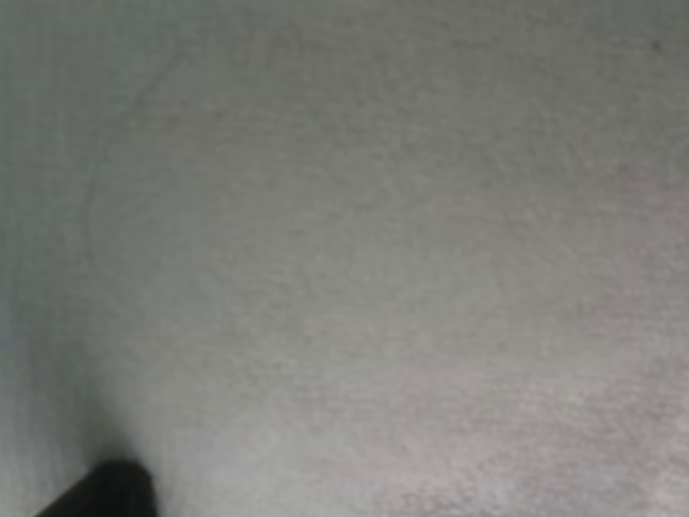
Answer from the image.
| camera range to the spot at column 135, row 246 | 10.7 cm |
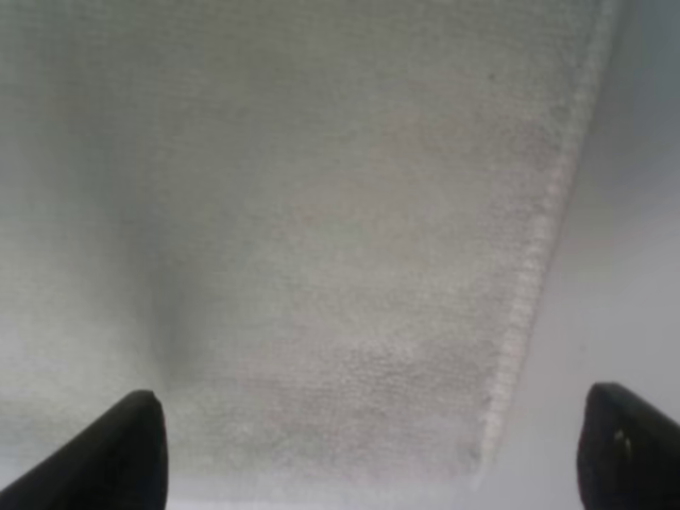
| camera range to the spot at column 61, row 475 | 8.3 cm |
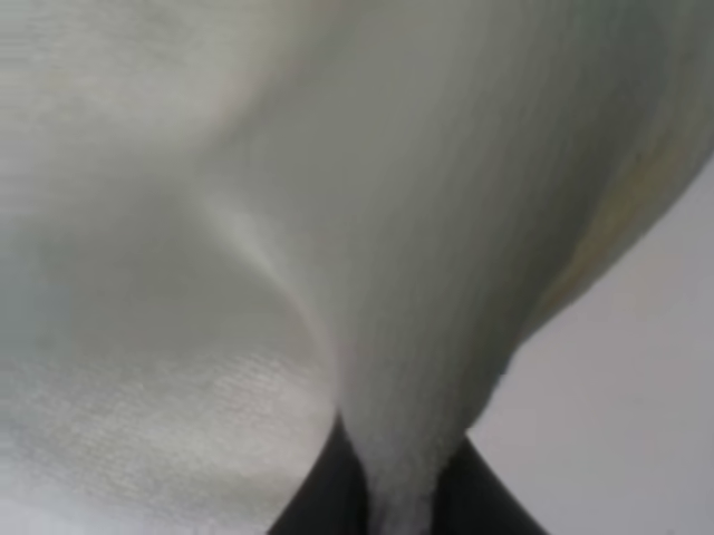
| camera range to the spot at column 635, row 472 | 21.0 cm |
